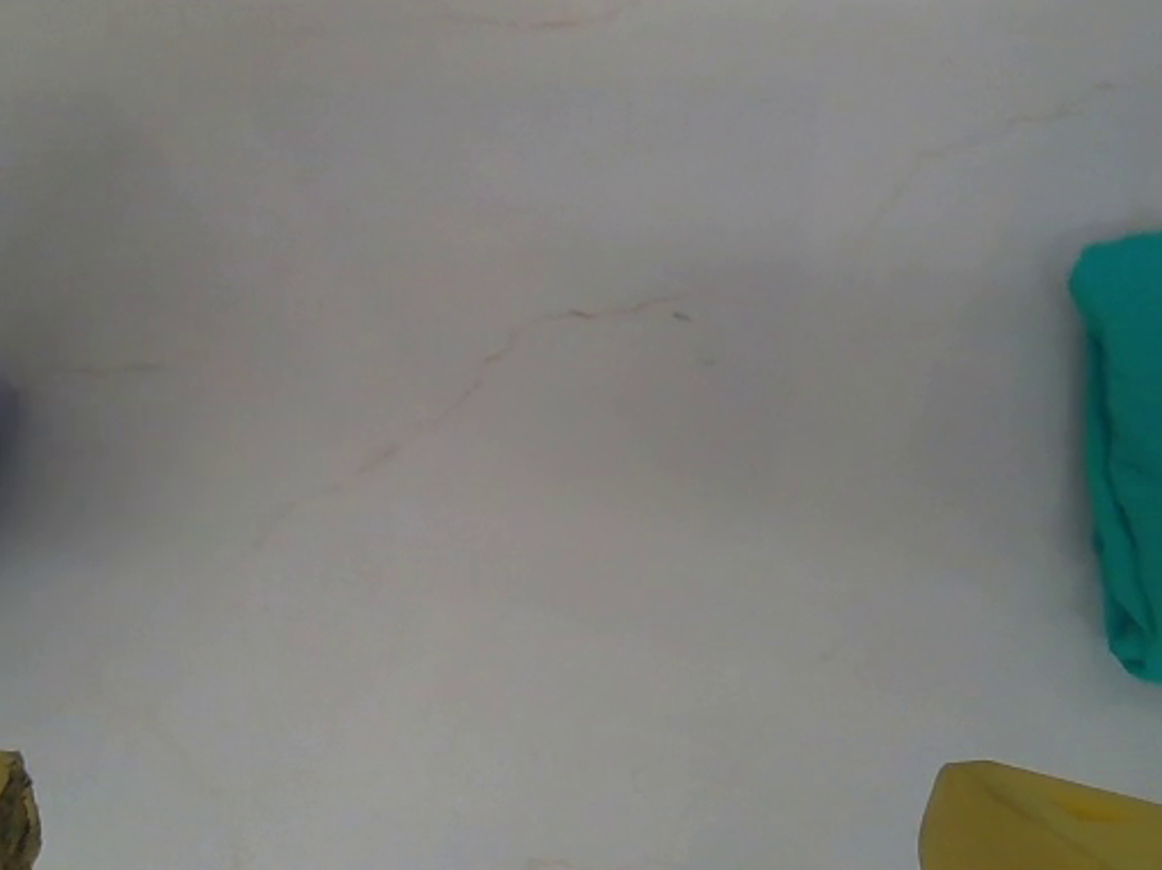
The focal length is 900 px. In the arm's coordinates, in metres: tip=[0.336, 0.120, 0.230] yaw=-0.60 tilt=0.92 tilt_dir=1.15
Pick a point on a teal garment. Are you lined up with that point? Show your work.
Teal garment: at (1133, 284)
Spot straight below the gripper: (632, 858)
Offset right in the image ≈ 0.175 m
Offset up in the image ≈ 0.169 m
Image right, in the arm's axes = (cos(yaw), sin(yaw)) = (cos(-0.60), sin(-0.60)) = (0.825, -0.565)
Image up, in the arm's axes = (-sin(yaw), cos(yaw)) = (0.565, 0.825)
Move = offset right × image right + offset up × image up = 0.175 × (0.825, -0.565) + 0.169 × (0.565, 0.825) = (0.240, 0.041) m
New position = tip + move = (0.336, 0.120) + (0.240, 0.041) = (0.576, 0.161) m
Distance to move = √(0.240² + 0.041²) = 0.243 m
Lined up (within 0.02 m)? 0.243 ≥ 0.02, so no
